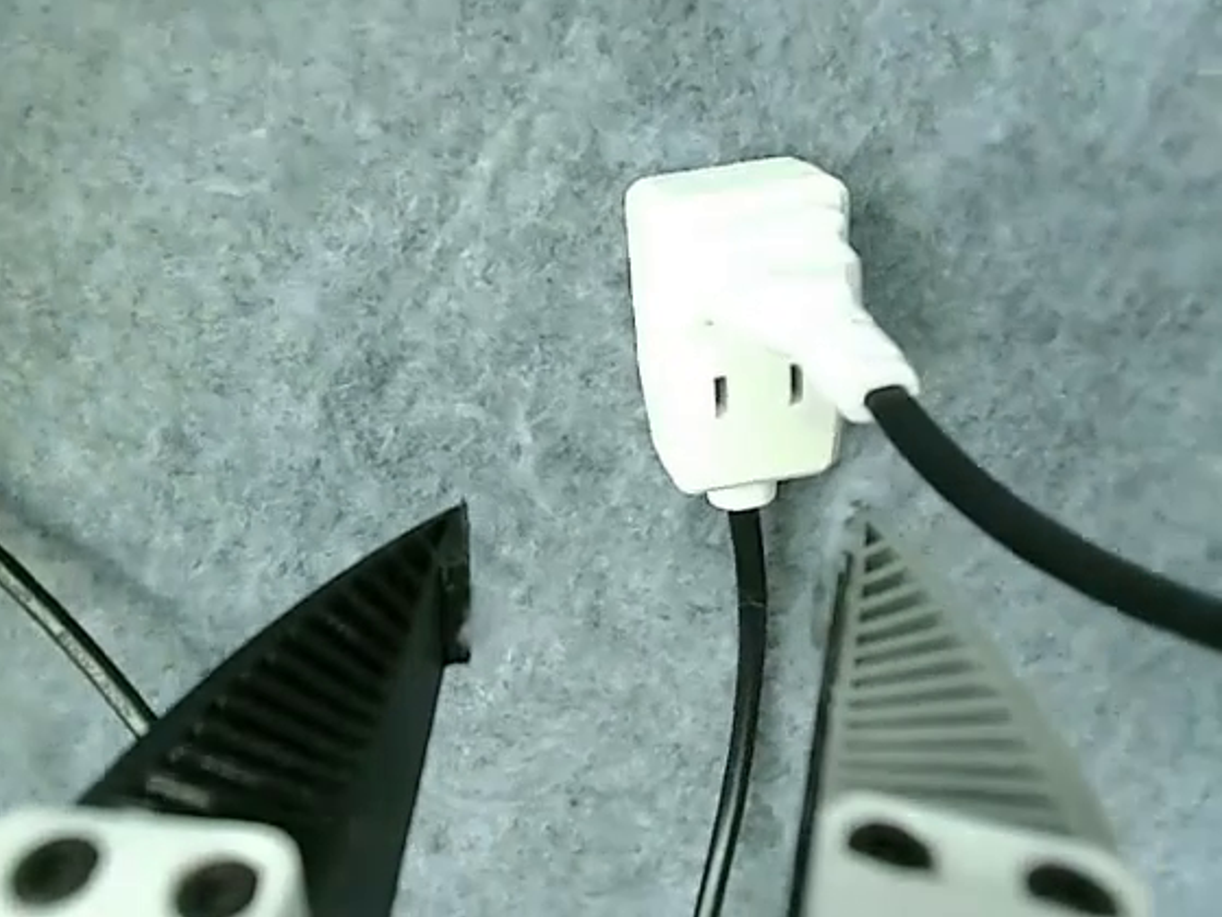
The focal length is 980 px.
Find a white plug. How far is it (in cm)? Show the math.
Position in the image: (758, 343)
Opposite edges: (696, 170), (809, 475)
Span in pixels = √((809 − 696)² + (475 − 170)²) = 325 px
True span ≈ 5.1 cm
Depth = focal length × true span / span in pixels = 980 × 5.1 / 325 = 15.4 cm
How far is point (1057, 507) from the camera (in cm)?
18.1
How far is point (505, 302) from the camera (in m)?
0.169
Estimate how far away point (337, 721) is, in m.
0.094
